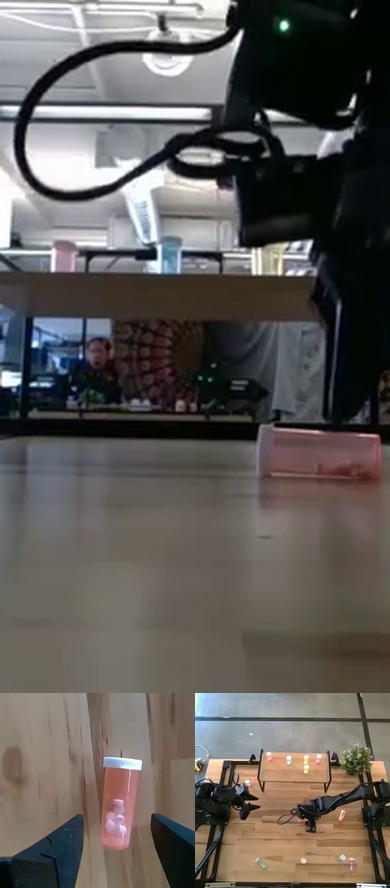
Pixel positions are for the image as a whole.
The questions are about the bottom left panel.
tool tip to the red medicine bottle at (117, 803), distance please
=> 0.02 meters in a straight line.
